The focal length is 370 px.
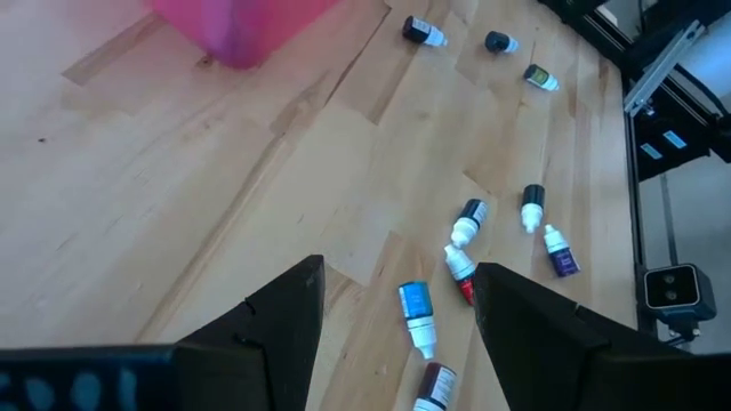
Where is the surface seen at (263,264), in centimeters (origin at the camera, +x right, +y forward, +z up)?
(-6.1, 21.6, -3.2)

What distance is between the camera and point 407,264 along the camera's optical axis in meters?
0.266

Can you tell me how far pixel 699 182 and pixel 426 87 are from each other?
280.0 cm

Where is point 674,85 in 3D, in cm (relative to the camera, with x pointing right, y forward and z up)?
(51.6, 61.7, 21.0)

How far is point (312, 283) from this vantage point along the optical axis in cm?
8.5

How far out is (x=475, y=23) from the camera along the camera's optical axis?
18.33 inches

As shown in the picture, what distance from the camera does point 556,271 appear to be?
33.5 centimetres

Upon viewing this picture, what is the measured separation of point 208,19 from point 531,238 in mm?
316

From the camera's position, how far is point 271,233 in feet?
0.740

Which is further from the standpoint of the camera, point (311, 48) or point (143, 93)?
point (311, 48)

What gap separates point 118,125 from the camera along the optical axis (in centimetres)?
20.7

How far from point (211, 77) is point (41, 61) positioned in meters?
0.088

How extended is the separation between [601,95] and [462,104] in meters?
0.312

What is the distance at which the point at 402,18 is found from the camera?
15.35 inches

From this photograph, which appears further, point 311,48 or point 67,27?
point 311,48

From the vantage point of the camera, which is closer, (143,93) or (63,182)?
(63,182)

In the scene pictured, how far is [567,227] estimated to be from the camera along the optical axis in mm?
383
